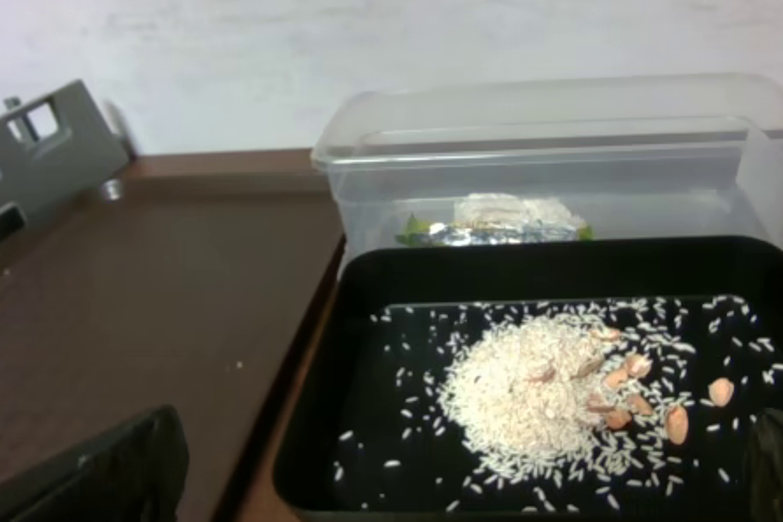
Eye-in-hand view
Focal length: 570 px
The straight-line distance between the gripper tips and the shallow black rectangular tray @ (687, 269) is 30.8cm.
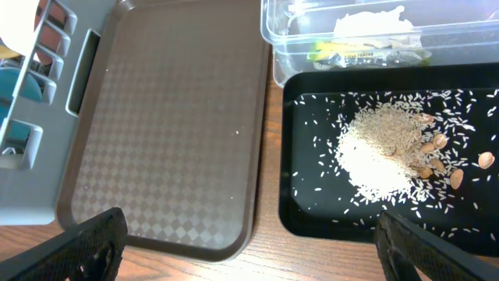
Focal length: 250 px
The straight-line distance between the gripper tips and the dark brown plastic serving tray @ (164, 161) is 29.1cm.
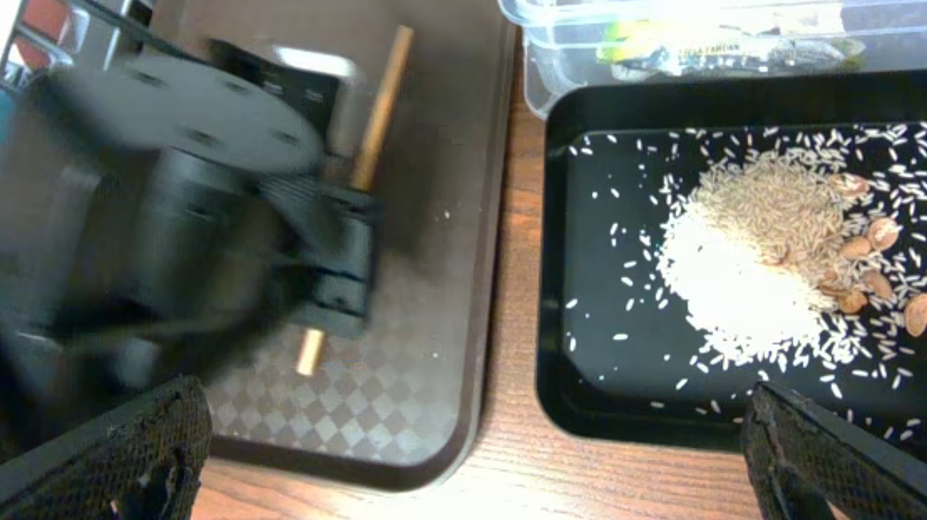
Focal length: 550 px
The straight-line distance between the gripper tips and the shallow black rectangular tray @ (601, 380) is 22.1cm.
